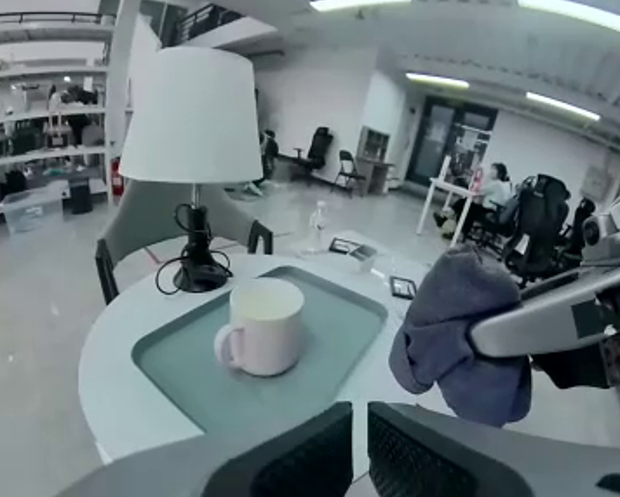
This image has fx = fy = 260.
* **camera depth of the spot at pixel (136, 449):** 19 centimeters
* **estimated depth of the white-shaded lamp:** 30 centimeters
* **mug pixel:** (263, 326)
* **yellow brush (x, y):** not found
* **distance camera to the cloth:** 13 centimeters
